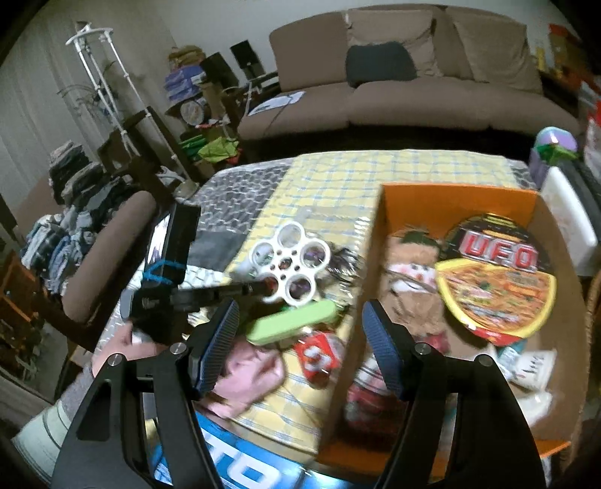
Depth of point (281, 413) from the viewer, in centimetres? 21.5 centimetres
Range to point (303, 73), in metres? 1.238 metres
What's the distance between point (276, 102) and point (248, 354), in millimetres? 1256 millimetres
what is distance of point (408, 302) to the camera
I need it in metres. 0.218 metres
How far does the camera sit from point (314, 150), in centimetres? 105.8 centimetres
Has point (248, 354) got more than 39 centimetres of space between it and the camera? no
